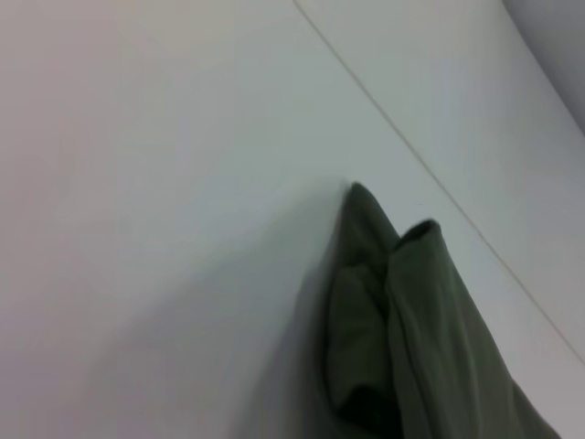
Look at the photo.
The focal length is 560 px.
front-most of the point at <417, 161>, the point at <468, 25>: The point at <417, 161>
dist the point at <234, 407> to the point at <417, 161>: 27.0 cm
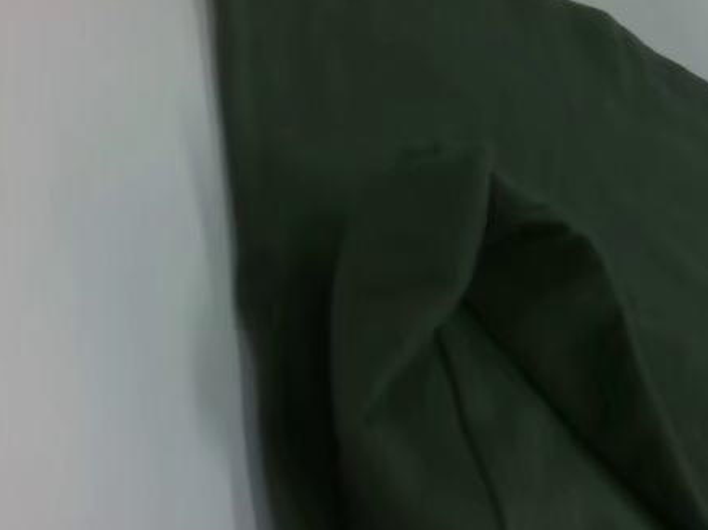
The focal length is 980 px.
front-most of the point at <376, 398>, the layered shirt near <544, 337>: The point at <376, 398>
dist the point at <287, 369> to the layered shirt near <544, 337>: 9.3 cm
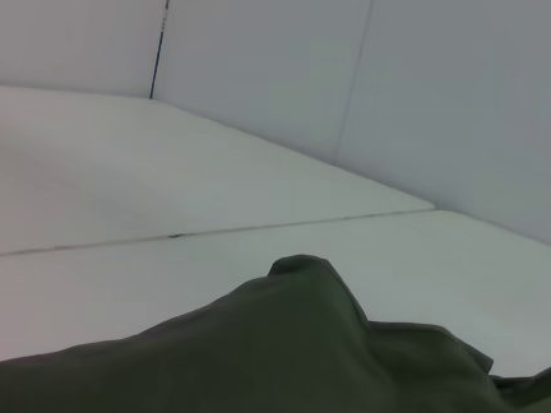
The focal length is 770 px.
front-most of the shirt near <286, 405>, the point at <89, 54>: The shirt near <286, 405>
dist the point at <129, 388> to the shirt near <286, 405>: 7.8 cm
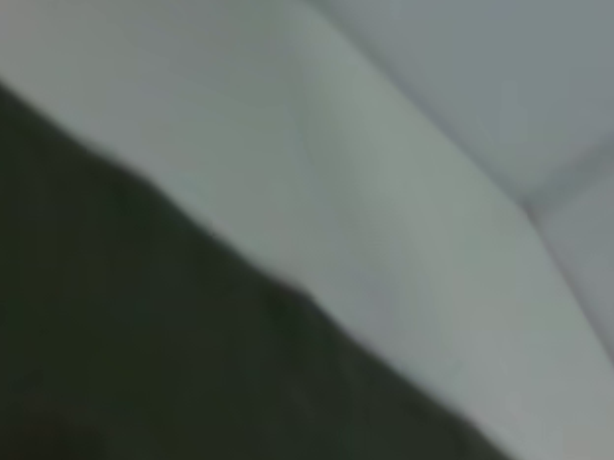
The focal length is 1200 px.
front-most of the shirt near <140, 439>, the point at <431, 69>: The shirt near <140, 439>
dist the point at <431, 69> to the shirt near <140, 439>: 75.2 cm
